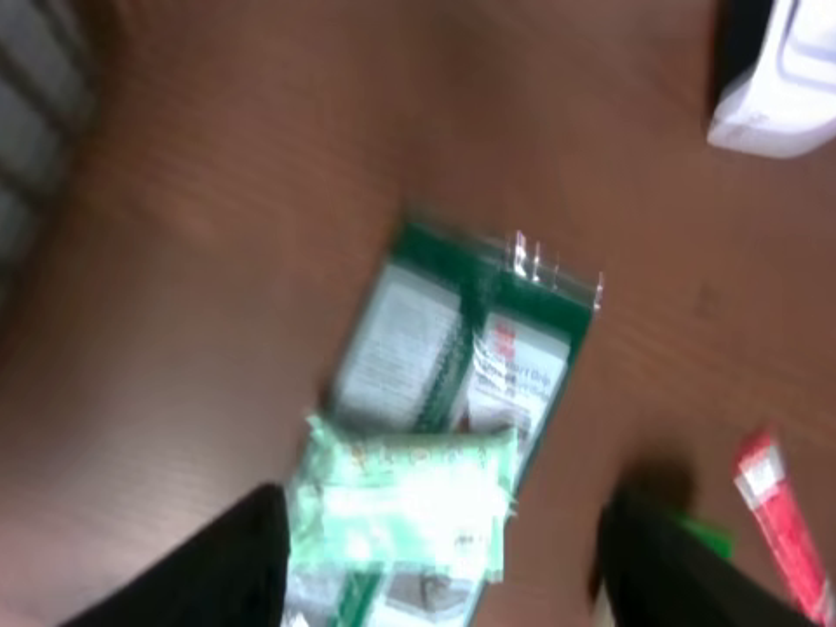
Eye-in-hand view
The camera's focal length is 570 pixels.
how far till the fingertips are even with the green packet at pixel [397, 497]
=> 169 millimeters
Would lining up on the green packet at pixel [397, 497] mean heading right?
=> No
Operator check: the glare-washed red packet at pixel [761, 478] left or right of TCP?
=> Right
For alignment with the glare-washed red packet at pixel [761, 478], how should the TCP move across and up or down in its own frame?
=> 234 millimeters right / 213 millimeters down
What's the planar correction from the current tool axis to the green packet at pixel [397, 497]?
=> 23 millimeters left / 160 millimeters down
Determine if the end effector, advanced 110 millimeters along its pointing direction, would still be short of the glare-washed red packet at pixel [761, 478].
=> Yes
